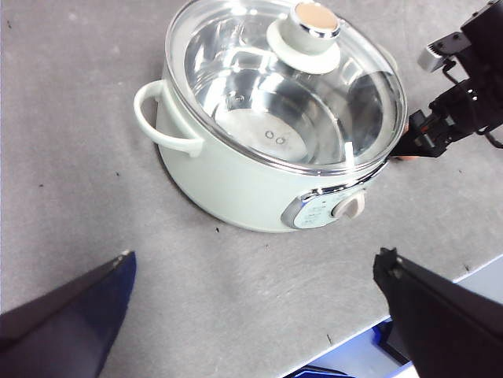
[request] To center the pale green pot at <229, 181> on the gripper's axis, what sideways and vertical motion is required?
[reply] left by 2.4 centimetres, down by 3.0 centimetres
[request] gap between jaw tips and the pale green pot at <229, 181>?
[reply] about 18.1 centimetres
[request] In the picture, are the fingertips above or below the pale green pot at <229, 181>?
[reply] below
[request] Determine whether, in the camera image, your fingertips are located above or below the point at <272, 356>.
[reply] above
